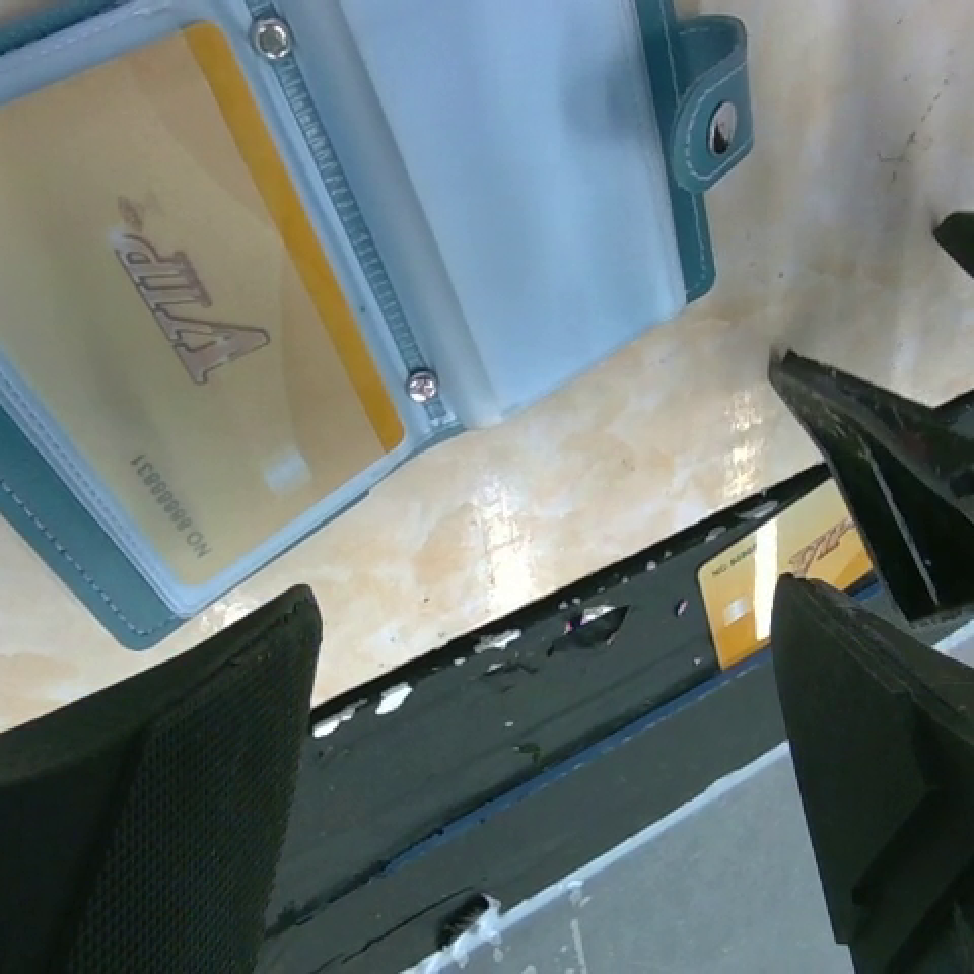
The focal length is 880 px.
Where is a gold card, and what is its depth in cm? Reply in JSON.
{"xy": [98, 207], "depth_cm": 13.5}
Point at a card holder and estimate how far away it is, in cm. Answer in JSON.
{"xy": [205, 254], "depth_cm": 14.7}
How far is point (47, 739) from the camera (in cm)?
8.2
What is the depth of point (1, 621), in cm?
17.1
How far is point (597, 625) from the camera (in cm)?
26.2
